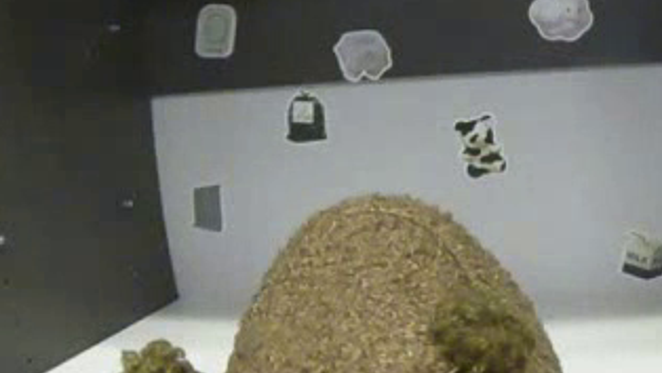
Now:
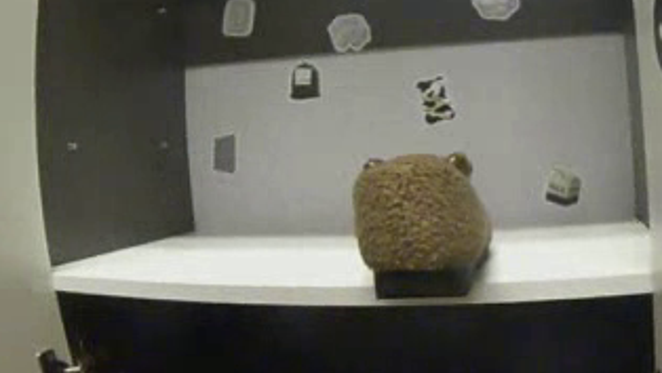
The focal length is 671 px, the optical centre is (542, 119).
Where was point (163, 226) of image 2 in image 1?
[136, 301]
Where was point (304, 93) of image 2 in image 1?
[306, 134]
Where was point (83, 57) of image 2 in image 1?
out of view
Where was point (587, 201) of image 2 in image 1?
out of view
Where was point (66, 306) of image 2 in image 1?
out of view
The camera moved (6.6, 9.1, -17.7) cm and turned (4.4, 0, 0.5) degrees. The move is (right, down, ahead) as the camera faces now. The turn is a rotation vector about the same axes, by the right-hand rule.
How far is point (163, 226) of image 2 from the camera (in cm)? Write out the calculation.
Match in image 1: (136, 301)
Lens distortion: too large to triangulate
Depth by eye ~ 63.5 cm
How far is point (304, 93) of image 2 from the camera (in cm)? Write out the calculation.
Match in image 1: (306, 134)
Lens distortion: too large to triangulate
Depth by eye ~ 71.6 cm
